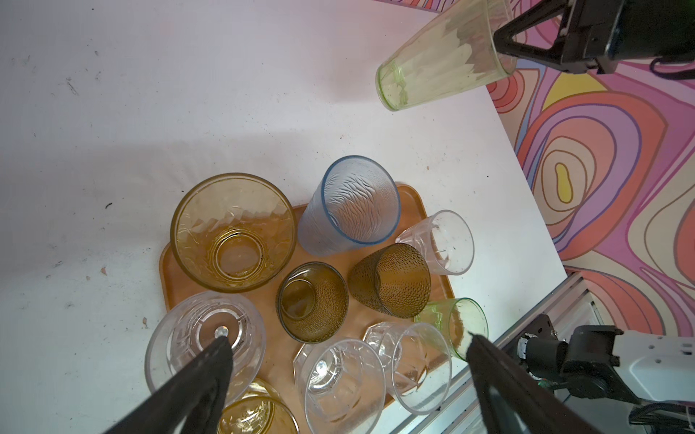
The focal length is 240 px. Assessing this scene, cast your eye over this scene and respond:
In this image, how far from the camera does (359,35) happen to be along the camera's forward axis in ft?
1.624

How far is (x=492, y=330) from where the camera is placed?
17.48 inches

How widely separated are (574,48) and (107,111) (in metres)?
0.473

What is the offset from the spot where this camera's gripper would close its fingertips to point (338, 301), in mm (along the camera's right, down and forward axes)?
(-11, 43, 182)

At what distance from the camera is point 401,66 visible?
0.313 metres

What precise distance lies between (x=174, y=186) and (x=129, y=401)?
20.6cm

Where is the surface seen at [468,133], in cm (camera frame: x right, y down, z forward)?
(27.6, -17.1, 56.5)

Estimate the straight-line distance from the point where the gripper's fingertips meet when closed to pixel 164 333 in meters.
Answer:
0.176

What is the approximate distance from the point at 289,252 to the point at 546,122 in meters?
0.721

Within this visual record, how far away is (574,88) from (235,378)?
80.1 centimetres

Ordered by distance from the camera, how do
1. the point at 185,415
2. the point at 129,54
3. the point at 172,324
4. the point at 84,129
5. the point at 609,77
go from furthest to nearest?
the point at 609,77 → the point at 129,54 → the point at 84,129 → the point at 172,324 → the point at 185,415

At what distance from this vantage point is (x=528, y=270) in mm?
530

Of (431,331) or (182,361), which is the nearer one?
(182,361)

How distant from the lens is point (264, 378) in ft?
0.911

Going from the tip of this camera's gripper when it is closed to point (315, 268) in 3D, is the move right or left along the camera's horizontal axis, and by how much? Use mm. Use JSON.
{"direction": "left", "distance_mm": 37}

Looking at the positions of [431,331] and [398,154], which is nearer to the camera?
[431,331]

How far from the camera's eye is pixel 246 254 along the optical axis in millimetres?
301

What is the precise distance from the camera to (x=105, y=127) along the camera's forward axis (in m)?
0.278

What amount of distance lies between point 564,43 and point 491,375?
10.30 inches

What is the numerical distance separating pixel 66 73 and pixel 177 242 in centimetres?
28.7

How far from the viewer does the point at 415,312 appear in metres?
0.272

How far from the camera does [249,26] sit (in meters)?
0.392

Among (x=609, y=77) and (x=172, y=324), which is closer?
(x=172, y=324)

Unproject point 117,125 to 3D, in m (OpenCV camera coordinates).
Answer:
(-0.271, -0.094, 0.284)

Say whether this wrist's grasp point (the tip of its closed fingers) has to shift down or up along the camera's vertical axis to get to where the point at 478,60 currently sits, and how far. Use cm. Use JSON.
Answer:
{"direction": "up", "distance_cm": 19.7}

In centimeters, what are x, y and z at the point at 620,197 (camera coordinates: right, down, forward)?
(58.3, -3.0, 52.5)

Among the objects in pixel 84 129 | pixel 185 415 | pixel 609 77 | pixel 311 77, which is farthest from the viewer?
pixel 609 77
